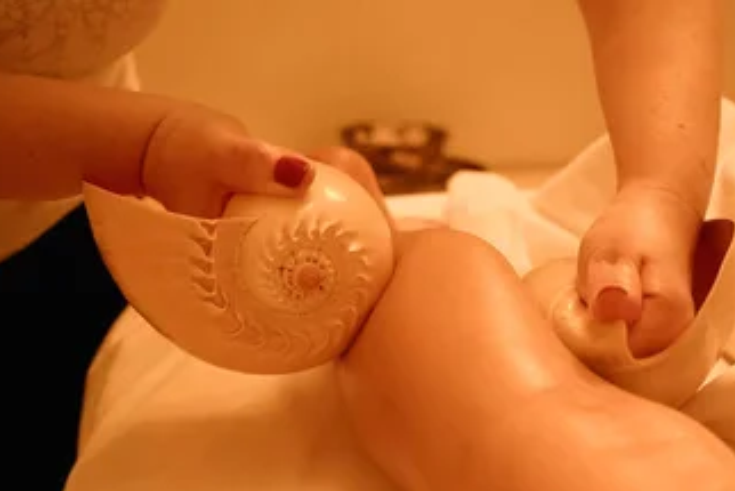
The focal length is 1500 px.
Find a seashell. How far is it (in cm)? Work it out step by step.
Position in the image: (252, 272)
Edge pixels: (106, 263), (389, 277)
Span in pixels = √((389 − 106)² + (277 − 263)²) = 283 px
Real span ≈ 15.5 cm
Depth = focal length × real span / span in pixels = 1500 × 15.5 / 283 = 82.2 cm
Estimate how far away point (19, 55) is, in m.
0.93
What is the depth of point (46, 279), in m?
1.07
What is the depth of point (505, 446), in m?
0.72
